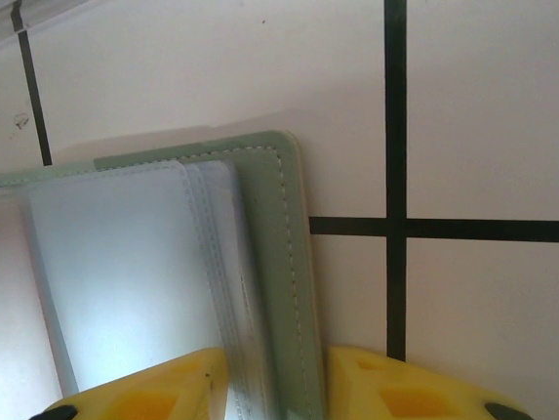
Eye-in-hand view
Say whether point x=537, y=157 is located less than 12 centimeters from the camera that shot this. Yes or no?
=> Yes
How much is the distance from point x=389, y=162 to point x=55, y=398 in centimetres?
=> 12.9 centimeters
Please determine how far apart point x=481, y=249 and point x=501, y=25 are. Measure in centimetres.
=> 3.9 centimeters
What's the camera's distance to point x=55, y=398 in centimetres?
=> 12.3 centimeters
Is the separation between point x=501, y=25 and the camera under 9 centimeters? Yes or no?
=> Yes
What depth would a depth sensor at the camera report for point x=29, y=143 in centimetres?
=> 11.4 centimeters
